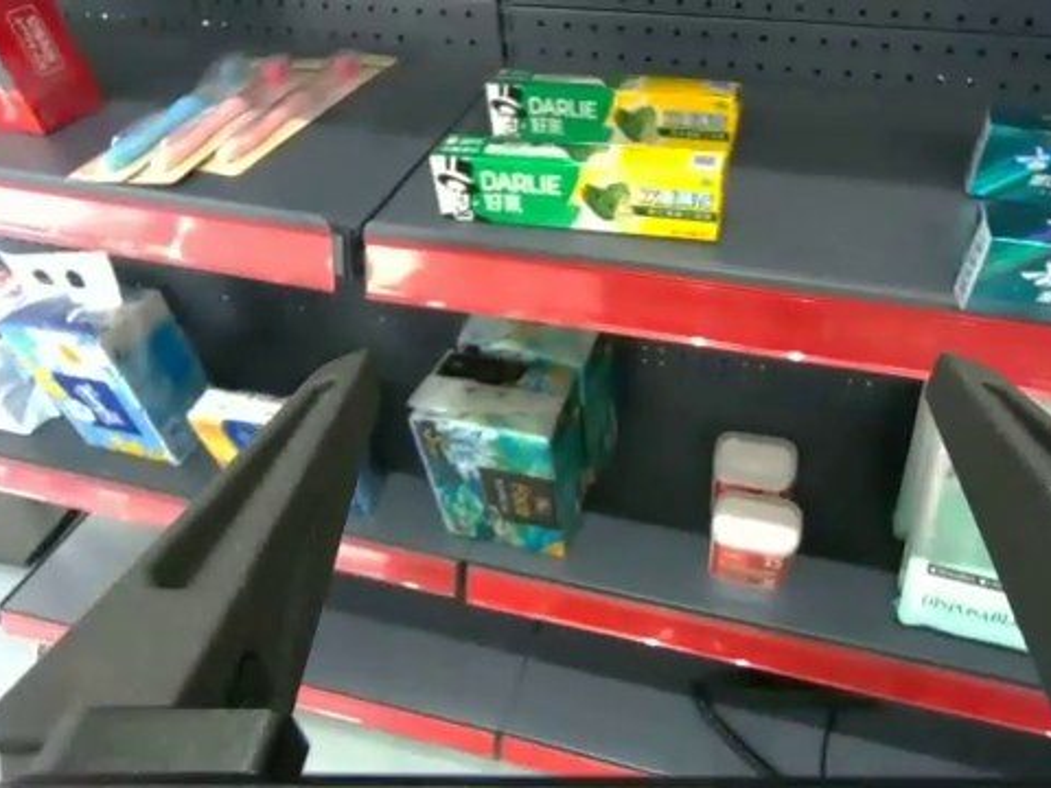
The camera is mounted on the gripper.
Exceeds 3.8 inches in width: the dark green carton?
yes
